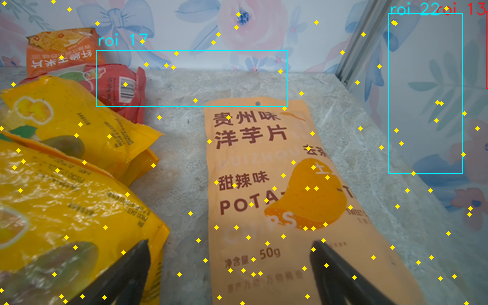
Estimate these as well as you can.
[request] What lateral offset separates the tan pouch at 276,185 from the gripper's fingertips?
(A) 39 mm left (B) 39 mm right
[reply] B
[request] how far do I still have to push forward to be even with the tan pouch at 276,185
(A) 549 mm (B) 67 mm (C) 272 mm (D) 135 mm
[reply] B
